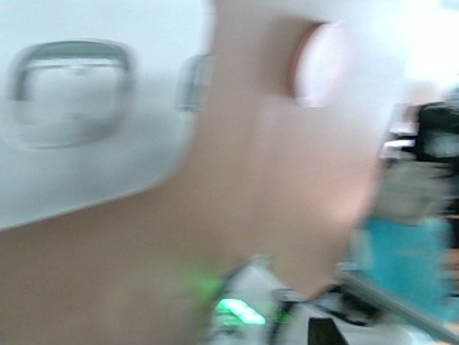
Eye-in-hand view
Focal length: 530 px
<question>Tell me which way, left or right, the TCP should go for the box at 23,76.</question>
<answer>left</answer>
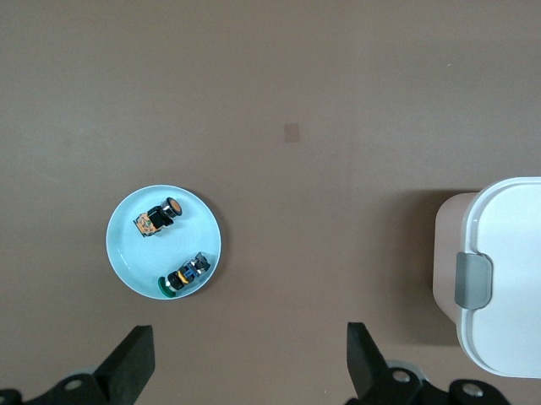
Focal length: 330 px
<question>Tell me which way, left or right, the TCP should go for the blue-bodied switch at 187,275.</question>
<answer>left</answer>
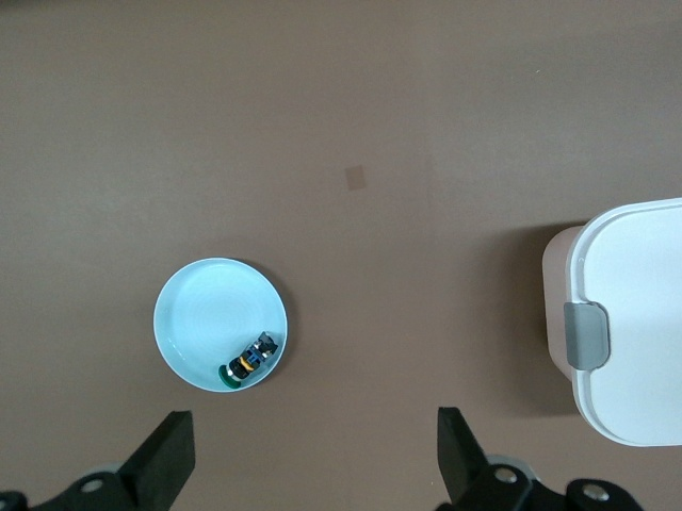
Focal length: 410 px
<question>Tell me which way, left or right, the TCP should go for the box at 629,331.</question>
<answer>right</answer>
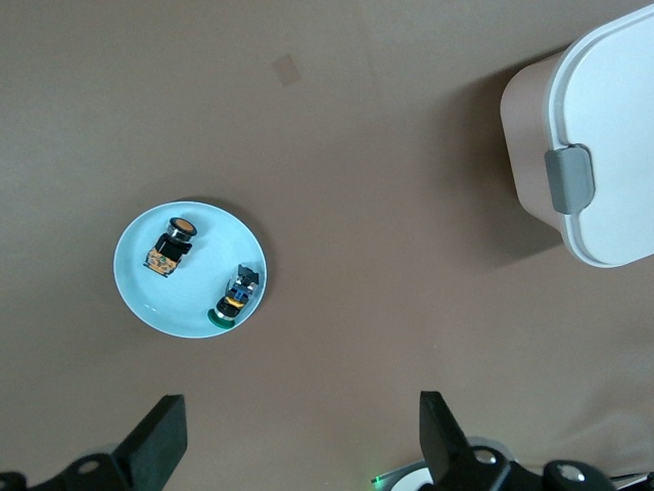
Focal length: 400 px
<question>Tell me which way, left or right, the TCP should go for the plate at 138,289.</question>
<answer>left</answer>
